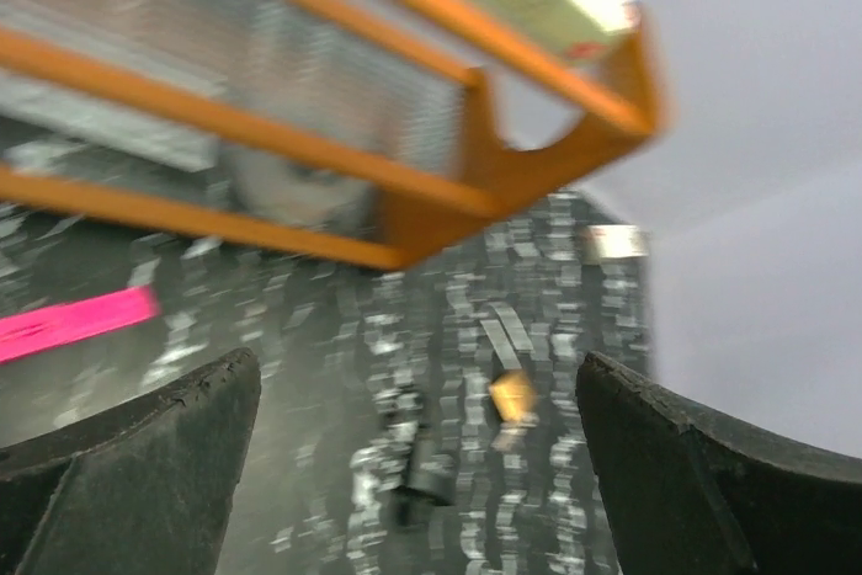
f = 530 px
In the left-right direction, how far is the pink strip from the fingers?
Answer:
That's 25.7 cm to the left.
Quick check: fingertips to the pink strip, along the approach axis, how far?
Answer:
Looks like 11.0 cm.
